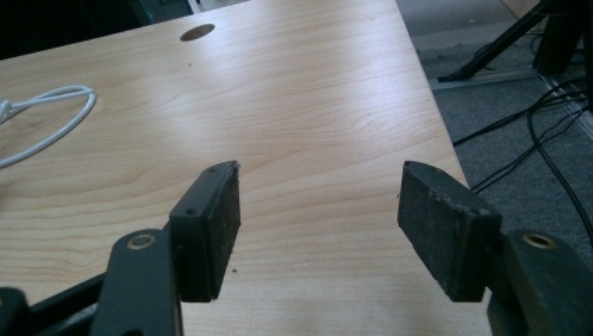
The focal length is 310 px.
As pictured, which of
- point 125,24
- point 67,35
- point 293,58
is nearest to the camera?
point 293,58

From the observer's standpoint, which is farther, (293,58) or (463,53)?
(463,53)

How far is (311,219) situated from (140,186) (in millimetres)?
125

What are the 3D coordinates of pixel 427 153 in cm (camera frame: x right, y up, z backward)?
(7.4, 0.8, -17.0)

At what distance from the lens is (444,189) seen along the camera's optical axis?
0.263 ft

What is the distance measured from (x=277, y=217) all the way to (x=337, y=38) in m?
0.203

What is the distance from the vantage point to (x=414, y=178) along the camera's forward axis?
0.090 meters

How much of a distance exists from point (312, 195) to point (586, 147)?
3.683 ft

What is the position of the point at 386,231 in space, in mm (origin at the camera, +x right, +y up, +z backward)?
(43, -30, -144)

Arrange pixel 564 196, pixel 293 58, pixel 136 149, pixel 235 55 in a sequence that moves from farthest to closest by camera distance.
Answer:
pixel 564 196
pixel 235 55
pixel 293 58
pixel 136 149

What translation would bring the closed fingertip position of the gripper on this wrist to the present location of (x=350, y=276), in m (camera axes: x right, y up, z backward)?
(0.015, -0.041, -0.021)

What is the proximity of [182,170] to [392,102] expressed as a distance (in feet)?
0.495

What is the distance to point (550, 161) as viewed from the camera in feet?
2.915

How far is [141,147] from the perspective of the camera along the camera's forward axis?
24.1cm

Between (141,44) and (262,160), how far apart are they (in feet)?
1.131

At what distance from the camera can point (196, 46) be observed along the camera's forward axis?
0.365 meters

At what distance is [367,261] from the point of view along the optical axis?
0.137 m

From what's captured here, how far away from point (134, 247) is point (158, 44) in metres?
0.417

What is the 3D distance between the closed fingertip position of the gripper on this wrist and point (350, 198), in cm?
5.4

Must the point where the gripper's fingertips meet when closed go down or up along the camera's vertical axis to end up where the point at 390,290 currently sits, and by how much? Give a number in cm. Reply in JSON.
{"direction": "down", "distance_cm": 4.4}

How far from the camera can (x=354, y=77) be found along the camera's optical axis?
23.8 cm

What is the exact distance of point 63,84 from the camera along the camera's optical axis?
1.274ft

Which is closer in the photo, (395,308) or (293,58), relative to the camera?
(395,308)

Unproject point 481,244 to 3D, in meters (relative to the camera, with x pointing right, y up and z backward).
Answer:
(0.043, -0.018, -0.069)

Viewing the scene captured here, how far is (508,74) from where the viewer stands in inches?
46.18

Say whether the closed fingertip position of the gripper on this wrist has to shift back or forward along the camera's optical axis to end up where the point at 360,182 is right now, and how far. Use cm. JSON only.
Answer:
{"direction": "forward", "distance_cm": 5.5}

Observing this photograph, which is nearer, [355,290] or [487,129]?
[355,290]
